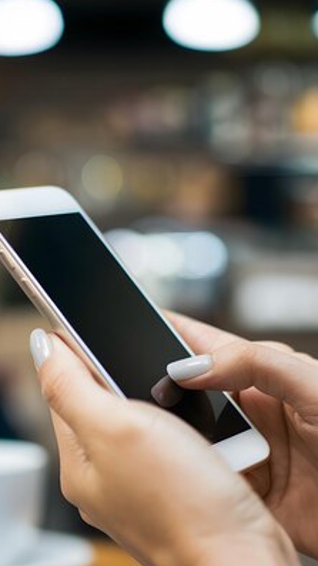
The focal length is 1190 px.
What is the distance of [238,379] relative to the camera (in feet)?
2.66

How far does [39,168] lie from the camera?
6.15 meters

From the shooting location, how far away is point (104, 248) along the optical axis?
988 millimetres

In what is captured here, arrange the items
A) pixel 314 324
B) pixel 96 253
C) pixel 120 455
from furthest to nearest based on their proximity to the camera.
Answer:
pixel 314 324 → pixel 96 253 → pixel 120 455

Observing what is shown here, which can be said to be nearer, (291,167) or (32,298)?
(32,298)

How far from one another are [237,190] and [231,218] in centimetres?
16

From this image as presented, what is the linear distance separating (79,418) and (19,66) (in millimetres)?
5610

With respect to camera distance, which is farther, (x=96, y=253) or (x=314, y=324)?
(x=314, y=324)

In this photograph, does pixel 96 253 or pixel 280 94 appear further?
pixel 280 94

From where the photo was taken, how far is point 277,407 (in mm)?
956

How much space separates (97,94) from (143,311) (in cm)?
534

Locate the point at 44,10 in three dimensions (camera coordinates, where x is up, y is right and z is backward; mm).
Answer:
(1248, -523, -5501)

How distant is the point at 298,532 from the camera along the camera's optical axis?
0.93m

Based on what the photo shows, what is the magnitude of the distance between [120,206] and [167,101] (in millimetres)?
607

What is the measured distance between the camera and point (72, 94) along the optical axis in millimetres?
6165

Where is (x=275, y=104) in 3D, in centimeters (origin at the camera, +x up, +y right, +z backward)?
(90, 59, -606)

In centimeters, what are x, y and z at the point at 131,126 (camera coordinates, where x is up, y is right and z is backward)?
(80, -14, -610)

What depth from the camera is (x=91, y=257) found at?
38.1 inches

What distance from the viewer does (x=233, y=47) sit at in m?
5.76

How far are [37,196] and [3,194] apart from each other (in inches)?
1.5

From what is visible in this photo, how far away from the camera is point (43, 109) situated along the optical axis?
6.18 m

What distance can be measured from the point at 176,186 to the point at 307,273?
1.00 m

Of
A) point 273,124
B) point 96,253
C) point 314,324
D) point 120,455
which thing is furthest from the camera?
point 273,124
